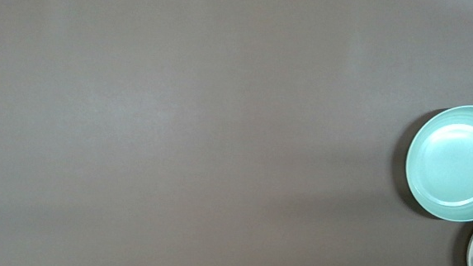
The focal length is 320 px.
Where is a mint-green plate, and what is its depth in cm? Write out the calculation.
Pixel: (450, 152)
Edges: (448, 109), (448, 219)
Apparent span = 219 − 109 = 110 px
Real span ≈ 19.1 cm
Distance from the camera = focal length × real span ÷ apparent span = 320 × 19.1 ÷ 110 = 55.6 cm
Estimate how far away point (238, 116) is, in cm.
56.3
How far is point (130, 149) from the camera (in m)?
0.574
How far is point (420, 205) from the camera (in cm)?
55.1
